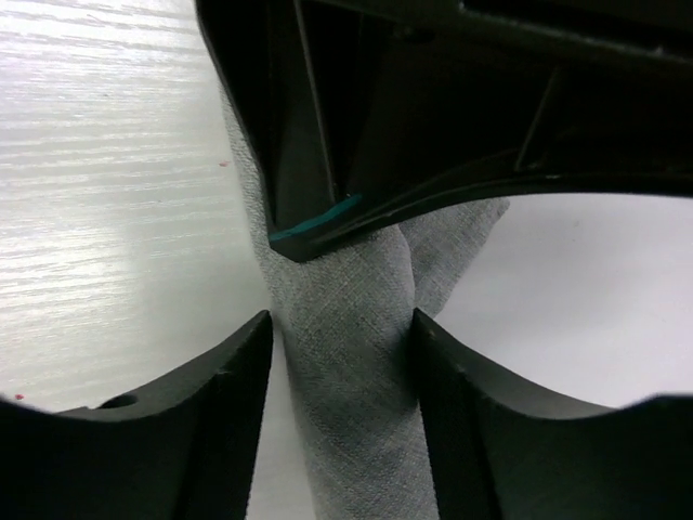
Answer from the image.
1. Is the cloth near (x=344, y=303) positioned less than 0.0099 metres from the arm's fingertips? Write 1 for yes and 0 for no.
0
